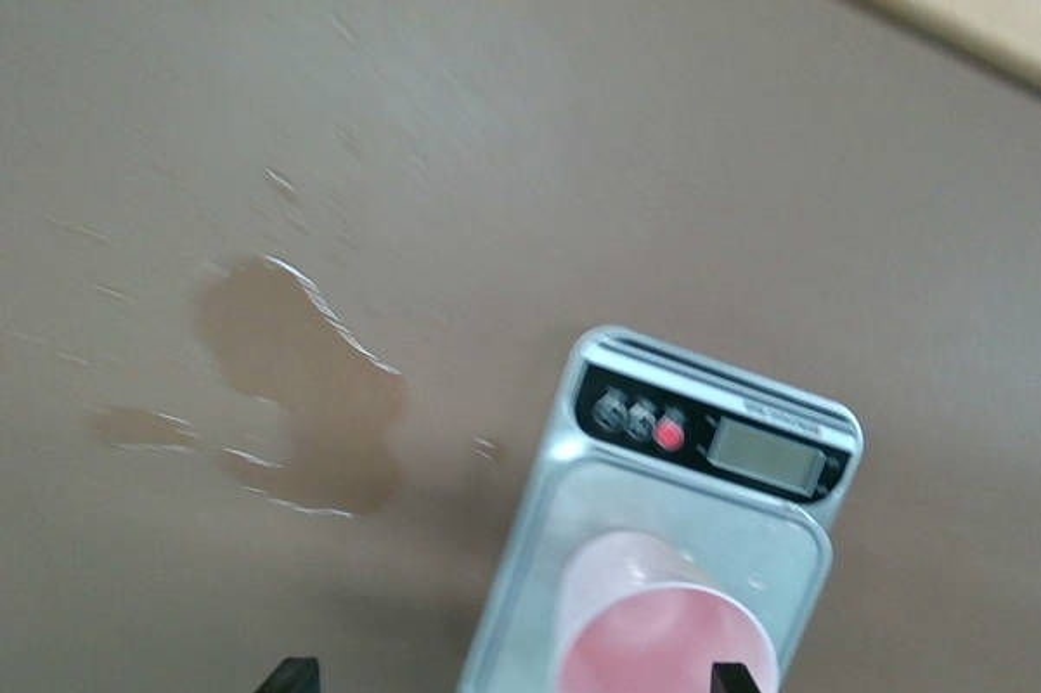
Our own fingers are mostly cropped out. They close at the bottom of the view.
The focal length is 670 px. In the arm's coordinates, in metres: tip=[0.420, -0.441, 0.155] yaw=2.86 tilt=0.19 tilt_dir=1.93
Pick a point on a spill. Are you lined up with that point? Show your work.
Spill: pixel (283, 347)
Where the gripper would land: (498, 471)
Offset right in the image ≈ -0.094 m
Offset up in the image ≈ 0.063 m
Image right, in the arm's axes = (cos(yaw), sin(yaw)) = (cos(2.86), sin(2.86)) = (-0.961, 0.278)
Image up, in the arm's axes = (-sin(yaw), cos(yaw)) = (-0.278, -0.961)
Move = offset right × image right + offset up × image up = -0.094 × (-0.961, 0.278) + 0.063 × (-0.278, -0.961) = (0.073, -0.087) m
Goal = tip + move = (0.420, -0.441) + (0.073, -0.087) = (0.493, -0.528) m
Length of the move = √(0.073² + (-0.087)²) = 0.114 m
Lined up (within 0.02 m)? 0.114 ≥ 0.02, so no
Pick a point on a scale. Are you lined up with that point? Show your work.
Scale: pixel (695, 451)
Where the gripper would land: (498, 471)
Offset right in the image ≈ 0.091 m
Offset up in the image ≈ 0.012 m
Image right, in the arm's axes = (cos(yaw), sin(yaw)) = (cos(2.86), sin(2.86)) = (-0.961, 0.278)
Image up, in the arm's axes = (-sin(yaw), cos(yaw)) = (-0.278, -0.961)
Move = offset right × image right + offset up × image up = 0.091 × (-0.961, 0.278) + 0.012 × (-0.278, -0.961) = (-0.091, 0.014) m
Goal = tip + move = (0.420, -0.441) + (-0.091, 0.014) = (0.329, -0.427) m
Length of the move = √((-0.091)² + 0.014²) = 0.092 m
Lined up (within 0.02 m)? 0.092 ≥ 0.02, so no
